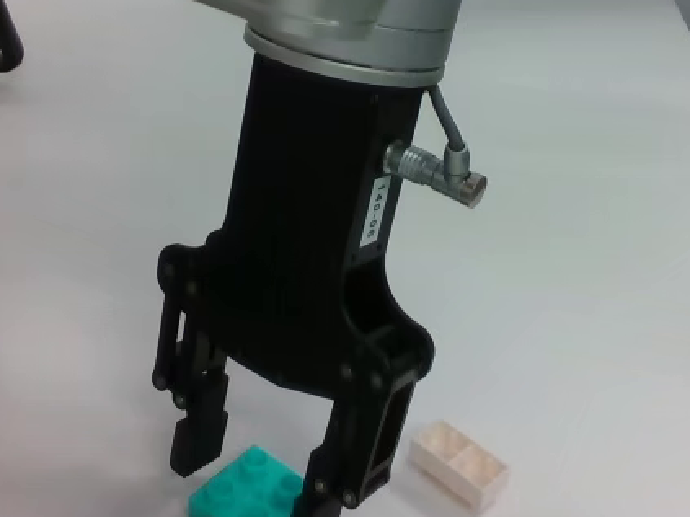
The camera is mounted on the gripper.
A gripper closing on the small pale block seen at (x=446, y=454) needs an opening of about 1.8cm.
